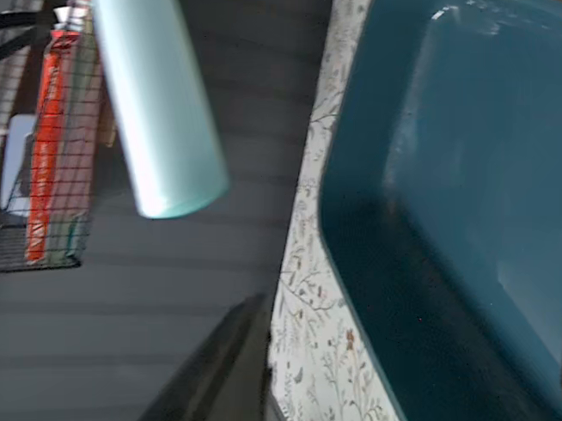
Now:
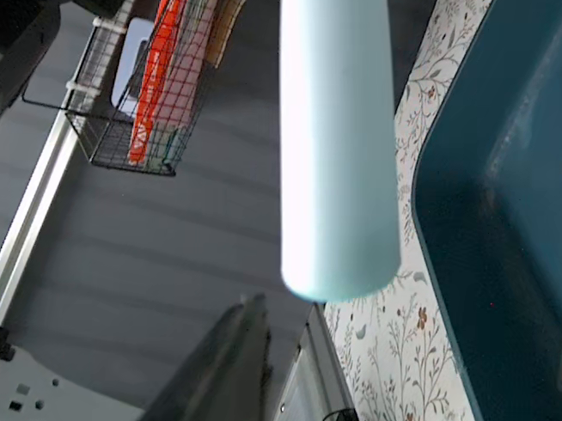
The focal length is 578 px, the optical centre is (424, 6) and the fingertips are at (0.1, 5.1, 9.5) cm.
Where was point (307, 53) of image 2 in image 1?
[121, 61]
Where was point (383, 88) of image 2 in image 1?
[183, 69]
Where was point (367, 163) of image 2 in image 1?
[182, 119]
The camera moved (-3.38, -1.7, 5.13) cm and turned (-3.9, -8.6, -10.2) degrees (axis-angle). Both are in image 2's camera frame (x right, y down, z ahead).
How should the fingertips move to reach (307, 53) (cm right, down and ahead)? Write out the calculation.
Same point in image 1: (121, 61)
Lens distortion: small
Without the rotation = (121, 61) rotated by (3.9, 8.6, 10.2) degrees = (223, -24)
Shift in x = 223 - 307 = -84 px
Pixels from centre = 223 - 424 = -201 px
Depth = (focal length · move right - pixels from centre · move ahead) / shift = (578 · (-3.38) - (-201) · 5.13) / (-84) = (-1953.64 - (-1031.13)) / (-84) = -922.51 / (-84) = 11.0 cm
Right of the camera = (x - centre x) · depth / focal length = (307 - 424) · 11.0 / 578 = -2.2 cm
Down from the camera = (y - centre y) · depth / focal length = (53 - 6) · 11.0 / 578 = 0.9 cm
From the fingertips = (right, down, depth) - fingertips = (-2.2, 0.9, 11.0) - (0.1, 5.1, 9.5) = (-2.3, -4.2, 1.5) cm
Between the fingers? no
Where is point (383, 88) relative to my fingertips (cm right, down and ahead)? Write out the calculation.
Same point in image 1: (183, 69)
Lens distortion: small
Without the rotation = (183, 69) rotated by (3.9, 8.6, 10.2) degrees = (276, -6)
Shift in x = 276 - 383 = -107 px
Pixels from centre = 276 - 424 = -148 px
Depth = (focal length · move right - pixels from centre · move ahead) / shift = (578 · (-3.38) - (-148) · 5.13) / (-107) = (-1953.64 - (-759.24)) / (-107) = -1194.4 / (-107) = 11.2 cm
Right of the camera = (x - centre x) · depth / focal length = (383 - 424) · 11.2 / 578 = -0.8 cm
Down from the camera = (y - centre y) · depth / focal length = (88 - 6) · 11.2 / 578 = 1.6 cm
From the fingertips = (right, down, depth) - fingertips = (-0.8, 1.6, 11.2) - (0.1, 5.1, 9.5) = (-0.9, -3.5, 1.7) cm
Between the fingers? no
